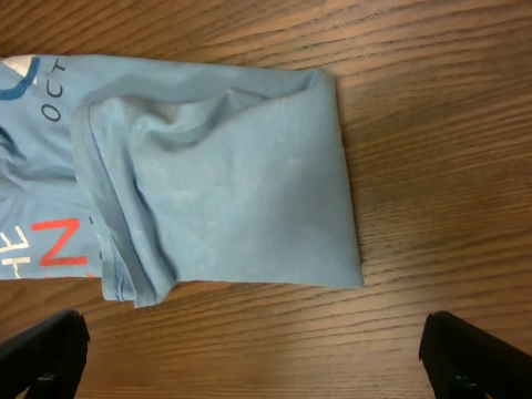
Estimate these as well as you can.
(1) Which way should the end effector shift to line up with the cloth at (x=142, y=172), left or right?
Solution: Left.
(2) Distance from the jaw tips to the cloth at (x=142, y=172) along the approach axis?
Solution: 15.7 centimetres.
